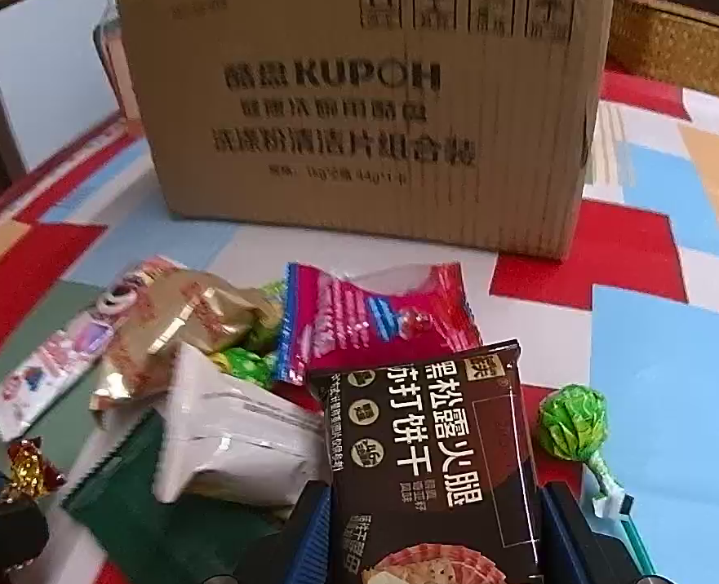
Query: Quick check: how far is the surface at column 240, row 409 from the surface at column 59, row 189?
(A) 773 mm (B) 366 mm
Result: B
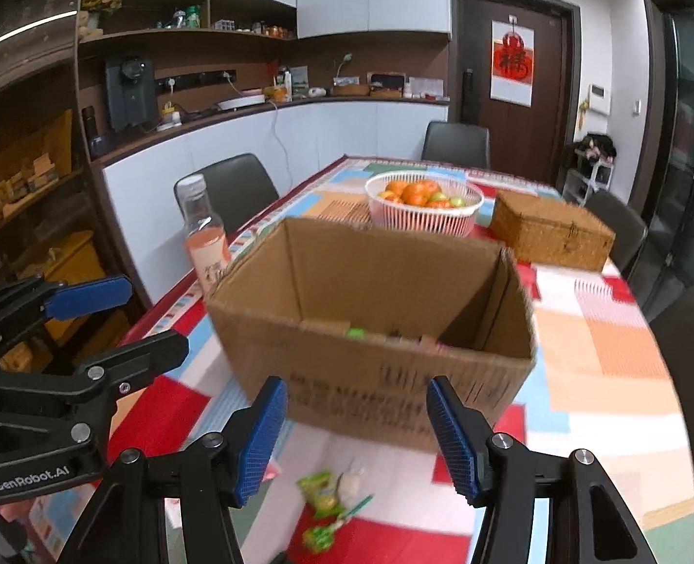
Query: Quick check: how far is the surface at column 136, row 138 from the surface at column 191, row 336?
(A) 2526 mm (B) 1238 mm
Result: B
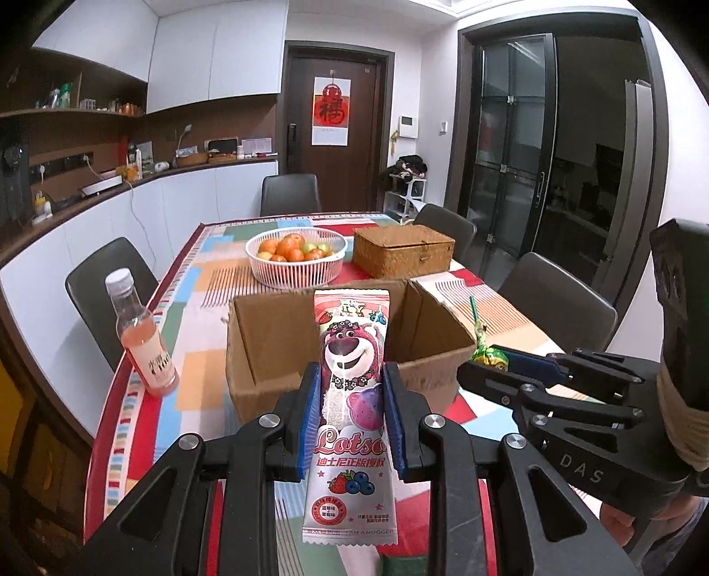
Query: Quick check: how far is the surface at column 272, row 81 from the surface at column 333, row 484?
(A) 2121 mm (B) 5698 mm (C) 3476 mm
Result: A
